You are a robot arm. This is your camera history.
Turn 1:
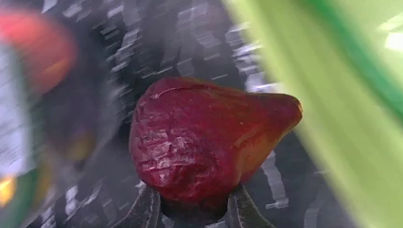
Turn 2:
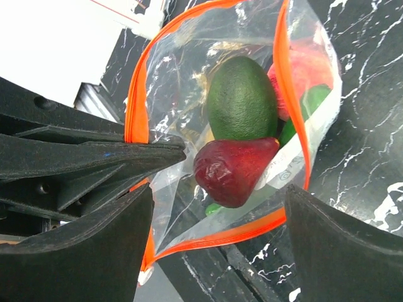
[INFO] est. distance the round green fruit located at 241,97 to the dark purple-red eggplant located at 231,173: 2.3 in
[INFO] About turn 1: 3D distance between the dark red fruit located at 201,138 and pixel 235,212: 1.0 in
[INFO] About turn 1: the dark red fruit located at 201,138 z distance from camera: 4.9 in
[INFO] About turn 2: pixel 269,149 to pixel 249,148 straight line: 0.7 in
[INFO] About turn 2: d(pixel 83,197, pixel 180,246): 3.0 in
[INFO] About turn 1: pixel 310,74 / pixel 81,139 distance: 7.8 in
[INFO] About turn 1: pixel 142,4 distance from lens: 14.6 in
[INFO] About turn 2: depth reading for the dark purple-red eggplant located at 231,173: 7.3 in
